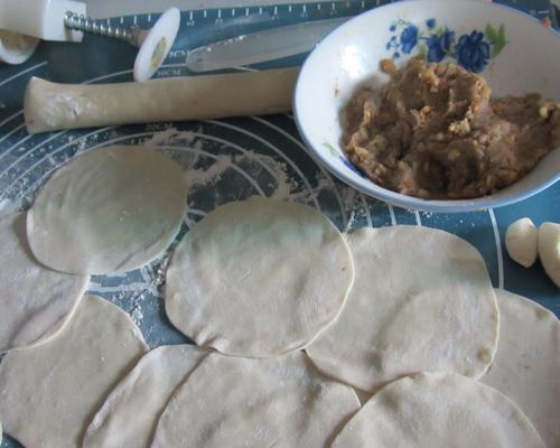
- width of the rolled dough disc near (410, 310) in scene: 0.11 m
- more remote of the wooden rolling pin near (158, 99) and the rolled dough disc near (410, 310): the wooden rolling pin
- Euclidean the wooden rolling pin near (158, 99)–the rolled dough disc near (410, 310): 0.22 m
